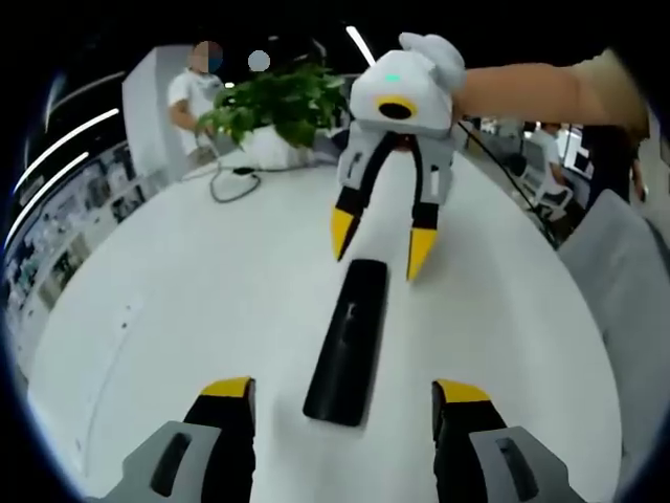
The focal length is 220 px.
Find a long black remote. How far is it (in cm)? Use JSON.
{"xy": [338, 392], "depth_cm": 12.9}
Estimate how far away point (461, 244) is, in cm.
26.1
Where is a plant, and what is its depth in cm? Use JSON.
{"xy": [298, 102], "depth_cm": 37.1}
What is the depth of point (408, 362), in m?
0.154
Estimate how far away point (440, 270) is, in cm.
22.6
